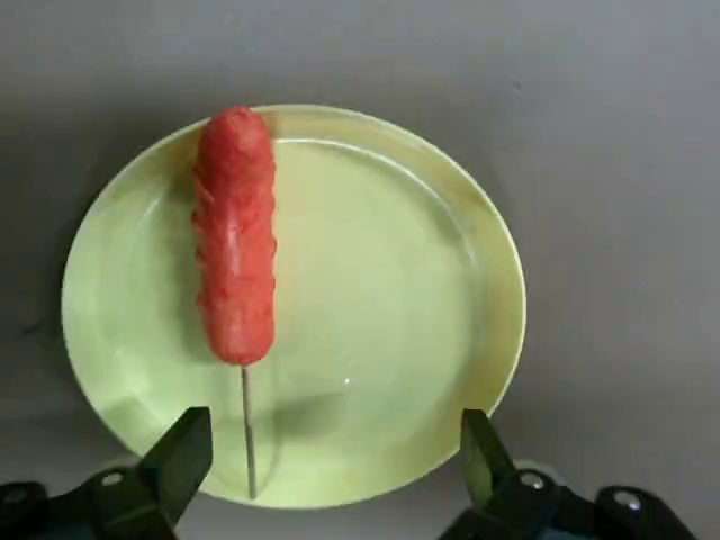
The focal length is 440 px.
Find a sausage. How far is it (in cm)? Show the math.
Position in the image: (236, 235)
Opposite edges: (232, 108), (236, 365)
Span in pixels = sqrt((236 - 232)**2 + (365 - 108)**2) = 257 px
Real span ~ 8.5 cm
Depth = focal length * real span / span in pixels = 440 * 8.5 / 257 = 14.6 cm
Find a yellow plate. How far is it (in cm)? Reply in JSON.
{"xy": [371, 338], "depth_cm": 19.6}
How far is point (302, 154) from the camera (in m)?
0.165
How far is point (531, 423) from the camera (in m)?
0.226
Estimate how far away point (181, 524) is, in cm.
22.6
